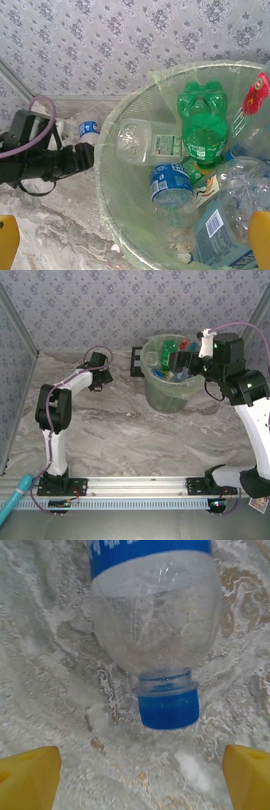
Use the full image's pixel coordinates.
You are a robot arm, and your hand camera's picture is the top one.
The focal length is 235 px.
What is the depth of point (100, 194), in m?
0.258
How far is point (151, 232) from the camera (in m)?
0.305
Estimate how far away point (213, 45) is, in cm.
53.4
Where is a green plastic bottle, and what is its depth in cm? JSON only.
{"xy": [200, 130], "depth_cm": 29.5}
